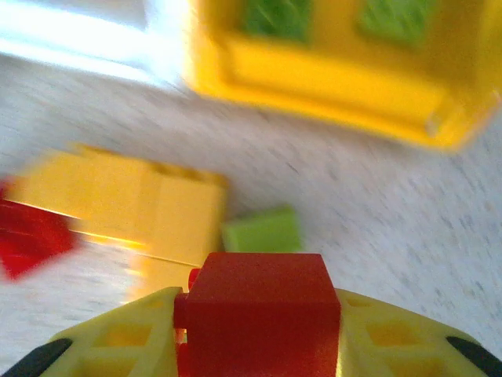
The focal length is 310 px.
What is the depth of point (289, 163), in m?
0.164
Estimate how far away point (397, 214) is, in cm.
16.1
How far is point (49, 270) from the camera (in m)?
0.178
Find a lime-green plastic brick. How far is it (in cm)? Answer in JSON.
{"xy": [269, 231], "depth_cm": 13.5}
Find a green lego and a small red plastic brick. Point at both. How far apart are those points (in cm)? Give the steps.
Green lego: pixel (281, 19), depth ≈ 12.8 cm
Small red plastic brick: pixel (263, 310), depth ≈ 6.7 cm
Offset across the image ≈ 9.9 cm
Depth offset = 12.8 − 6.7 = 6.1 cm
Total distance = √(offset across the image² + depth offset²) = √(9.9² + 6.1²) = 11.6 cm
